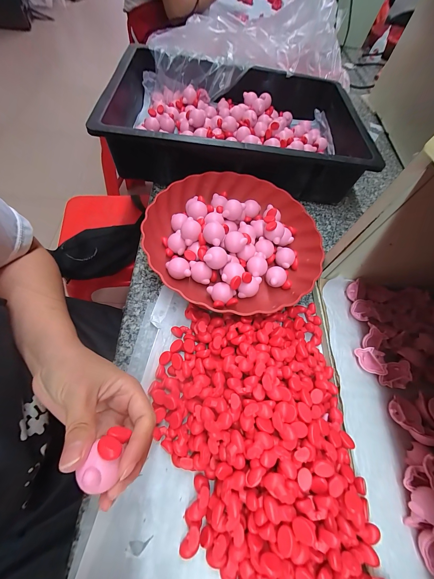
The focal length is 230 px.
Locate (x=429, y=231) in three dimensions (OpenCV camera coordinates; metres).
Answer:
(0.221, -0.060, 0.240)

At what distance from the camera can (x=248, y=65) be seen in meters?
0.485

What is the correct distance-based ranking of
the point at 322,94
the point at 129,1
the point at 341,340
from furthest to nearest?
the point at 129,1
the point at 322,94
the point at 341,340

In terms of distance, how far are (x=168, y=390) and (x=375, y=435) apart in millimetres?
231

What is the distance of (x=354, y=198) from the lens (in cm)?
47.3

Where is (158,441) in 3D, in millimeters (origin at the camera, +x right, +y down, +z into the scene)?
(-58, 151, 231)

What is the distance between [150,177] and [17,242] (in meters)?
0.228

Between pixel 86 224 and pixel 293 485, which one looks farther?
pixel 86 224

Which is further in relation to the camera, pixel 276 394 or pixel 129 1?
pixel 129 1

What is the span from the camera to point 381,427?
0.256 meters

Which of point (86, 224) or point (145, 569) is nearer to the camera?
point (145, 569)

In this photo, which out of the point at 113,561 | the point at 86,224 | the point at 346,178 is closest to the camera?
the point at 113,561

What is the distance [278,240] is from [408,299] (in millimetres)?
200

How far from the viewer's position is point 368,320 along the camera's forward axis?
30.4 centimetres

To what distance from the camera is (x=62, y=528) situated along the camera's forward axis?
0.255 metres

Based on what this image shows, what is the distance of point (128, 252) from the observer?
608 mm

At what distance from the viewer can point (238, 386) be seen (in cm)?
22.9

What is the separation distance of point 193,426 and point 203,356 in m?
0.066

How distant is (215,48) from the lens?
0.482 meters

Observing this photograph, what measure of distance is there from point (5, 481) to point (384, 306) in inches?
17.33

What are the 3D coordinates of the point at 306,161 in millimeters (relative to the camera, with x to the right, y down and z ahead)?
(134, -192, 348)

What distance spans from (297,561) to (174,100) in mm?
697

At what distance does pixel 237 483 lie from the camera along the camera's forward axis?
0.198 m
